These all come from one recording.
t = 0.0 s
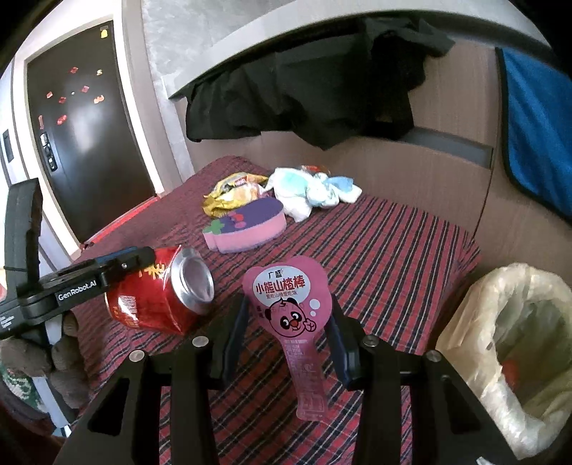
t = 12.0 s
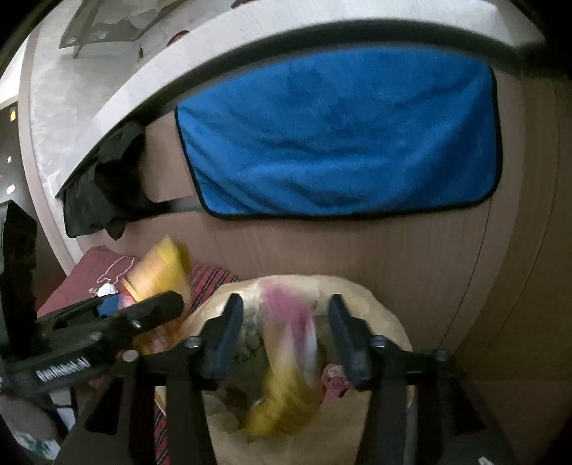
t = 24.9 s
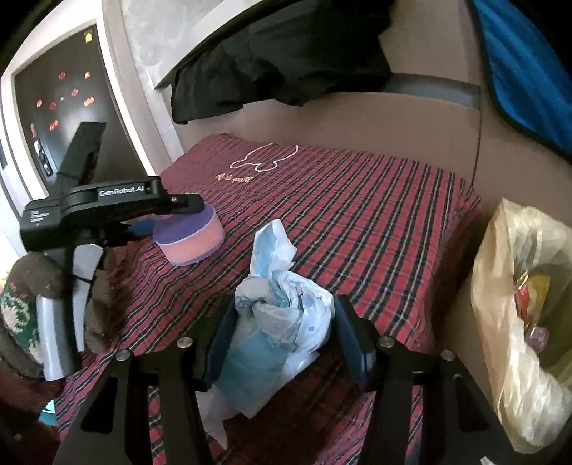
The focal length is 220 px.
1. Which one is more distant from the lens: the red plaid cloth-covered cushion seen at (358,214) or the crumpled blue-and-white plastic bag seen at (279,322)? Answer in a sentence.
Ranking the red plaid cloth-covered cushion seen at (358,214) and the crumpled blue-and-white plastic bag seen at (279,322) by depth, the farther comes out as the red plaid cloth-covered cushion.
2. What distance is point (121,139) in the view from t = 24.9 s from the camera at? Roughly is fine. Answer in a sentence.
The depth at point (121,139) in the view from t = 24.9 s is 152 cm.
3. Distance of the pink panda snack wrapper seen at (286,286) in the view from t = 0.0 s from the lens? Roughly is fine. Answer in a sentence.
Measured from the camera, the pink panda snack wrapper seen at (286,286) in the view from t = 0.0 s is 10 cm away.
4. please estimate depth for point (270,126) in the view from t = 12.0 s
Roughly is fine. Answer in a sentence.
In camera coordinates, point (270,126) in the view from t = 12.0 s has a depth of 19 cm.
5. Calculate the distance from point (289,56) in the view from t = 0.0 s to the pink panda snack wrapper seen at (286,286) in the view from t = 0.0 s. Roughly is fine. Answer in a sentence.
The distance separating point (289,56) in the view from t = 0.0 s and the pink panda snack wrapper seen at (286,286) in the view from t = 0.0 s is roughly 33 cm.
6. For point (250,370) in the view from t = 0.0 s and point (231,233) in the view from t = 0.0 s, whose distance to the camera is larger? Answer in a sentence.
Ranking point (250,370) in the view from t = 0.0 s and point (231,233) in the view from t = 0.0 s by depth, the farther comes out as point (231,233) in the view from t = 0.0 s.
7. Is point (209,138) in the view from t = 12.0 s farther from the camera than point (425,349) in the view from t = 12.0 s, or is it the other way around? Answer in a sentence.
Checking point (209,138) in the view from t = 12.0 s against point (425,349) in the view from t = 12.0 s, the farther from the camera turns out to be point (425,349) in the view from t = 12.0 s.
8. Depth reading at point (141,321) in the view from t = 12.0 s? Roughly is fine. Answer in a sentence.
Point (141,321) in the view from t = 12.0 s lies at roughly 10 cm from the camera.
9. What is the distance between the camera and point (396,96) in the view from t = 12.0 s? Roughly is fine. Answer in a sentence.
Along the camera's viewing axis, point (396,96) in the view from t = 12.0 s is 14 cm out.
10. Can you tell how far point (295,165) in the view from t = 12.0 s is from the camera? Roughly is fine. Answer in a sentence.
The range from the camera to point (295,165) in the view from t = 12.0 s is 21 cm.
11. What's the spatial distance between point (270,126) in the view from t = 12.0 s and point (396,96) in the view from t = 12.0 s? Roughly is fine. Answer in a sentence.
distance from point (270,126) in the view from t = 12.0 s to point (396,96) in the view from t = 12.0 s is roughly 12 cm
